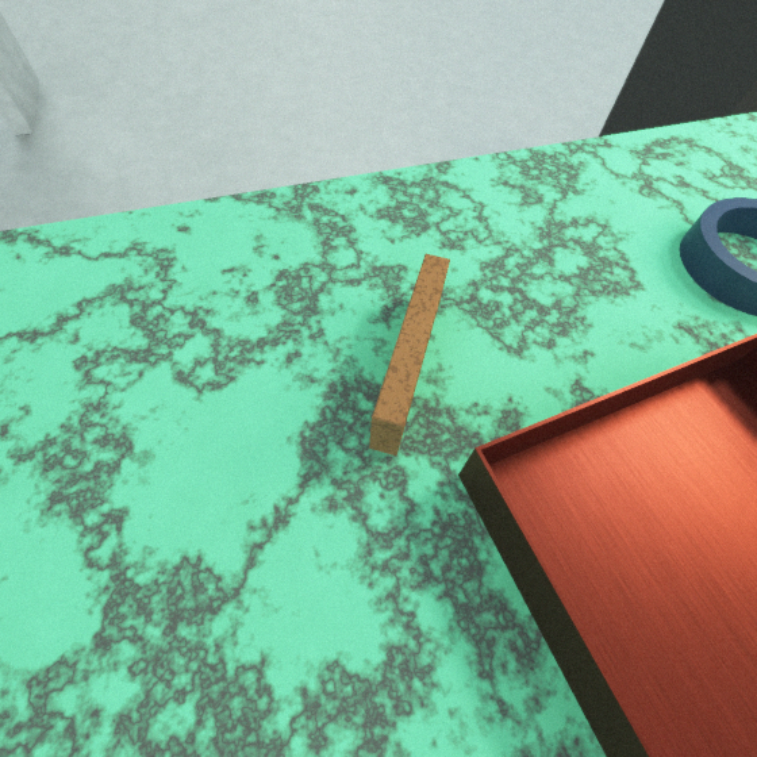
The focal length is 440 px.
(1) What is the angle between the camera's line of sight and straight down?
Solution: Around 31°.
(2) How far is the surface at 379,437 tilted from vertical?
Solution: Around 0°.
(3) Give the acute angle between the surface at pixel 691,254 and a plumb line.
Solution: Around 0°.
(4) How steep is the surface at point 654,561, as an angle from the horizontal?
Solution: Around 0°.
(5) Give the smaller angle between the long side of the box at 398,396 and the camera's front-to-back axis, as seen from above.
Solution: Around 11°.
